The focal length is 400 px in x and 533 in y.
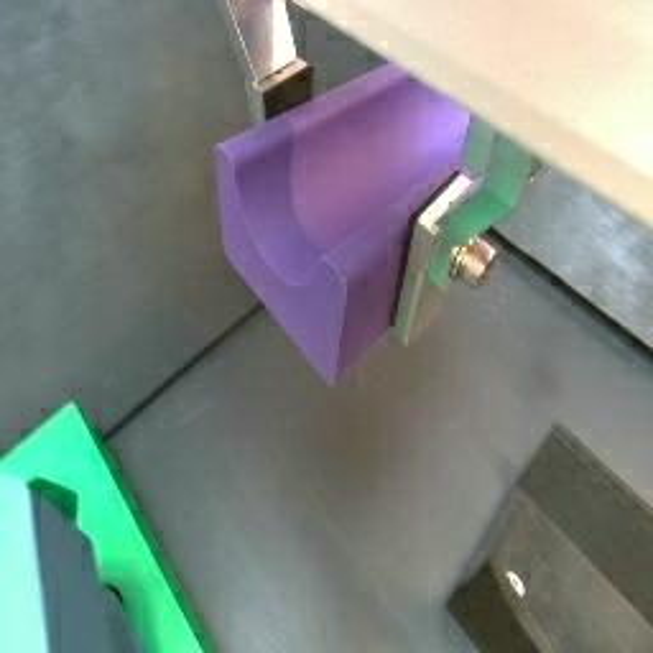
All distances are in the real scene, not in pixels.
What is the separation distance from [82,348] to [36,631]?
19.6 centimetres

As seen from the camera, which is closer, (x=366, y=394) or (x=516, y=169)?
(x=516, y=169)

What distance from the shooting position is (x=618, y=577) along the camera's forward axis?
232 millimetres

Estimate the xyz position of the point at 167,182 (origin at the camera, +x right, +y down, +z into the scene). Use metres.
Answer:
(-0.109, -0.079, 0.286)

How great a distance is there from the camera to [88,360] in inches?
10.50

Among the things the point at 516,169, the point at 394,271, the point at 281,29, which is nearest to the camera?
the point at 516,169

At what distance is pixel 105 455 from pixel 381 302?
20.1 centimetres

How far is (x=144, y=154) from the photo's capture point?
0.277 meters

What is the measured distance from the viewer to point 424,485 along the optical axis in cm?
26.7

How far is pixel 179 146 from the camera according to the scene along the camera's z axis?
11.37 inches

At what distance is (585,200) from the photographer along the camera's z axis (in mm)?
331

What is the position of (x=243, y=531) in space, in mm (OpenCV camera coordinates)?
(-48, 97, 253)

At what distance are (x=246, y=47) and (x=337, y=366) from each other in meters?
0.090

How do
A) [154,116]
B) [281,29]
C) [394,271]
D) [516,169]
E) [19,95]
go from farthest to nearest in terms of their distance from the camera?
[154,116]
[19,95]
[281,29]
[394,271]
[516,169]

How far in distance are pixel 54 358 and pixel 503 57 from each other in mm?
283

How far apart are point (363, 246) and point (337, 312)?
16 mm

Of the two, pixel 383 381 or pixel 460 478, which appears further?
pixel 383 381

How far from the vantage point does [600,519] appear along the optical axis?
236mm

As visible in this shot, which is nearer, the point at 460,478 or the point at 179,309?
the point at 460,478

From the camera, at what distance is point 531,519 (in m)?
0.251

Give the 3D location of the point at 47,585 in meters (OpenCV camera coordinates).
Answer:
(-0.072, 0.051, 0.105)

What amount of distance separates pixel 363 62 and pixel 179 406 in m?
0.277

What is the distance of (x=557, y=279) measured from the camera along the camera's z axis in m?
0.343
